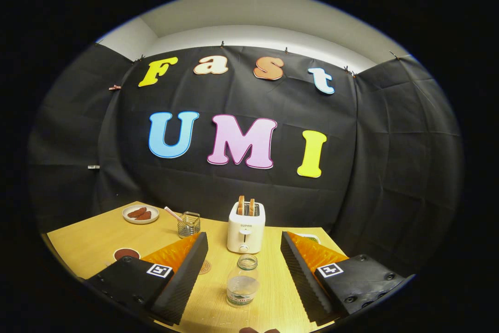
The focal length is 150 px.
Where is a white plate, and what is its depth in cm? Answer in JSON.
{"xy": [134, 207], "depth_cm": 65.7}
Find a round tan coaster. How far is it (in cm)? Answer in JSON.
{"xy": [206, 266], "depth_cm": 35.0}
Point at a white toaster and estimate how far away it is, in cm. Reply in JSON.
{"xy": [245, 225], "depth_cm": 44.6}
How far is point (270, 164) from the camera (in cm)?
78.8
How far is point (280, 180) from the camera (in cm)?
79.7
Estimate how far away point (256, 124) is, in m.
0.769
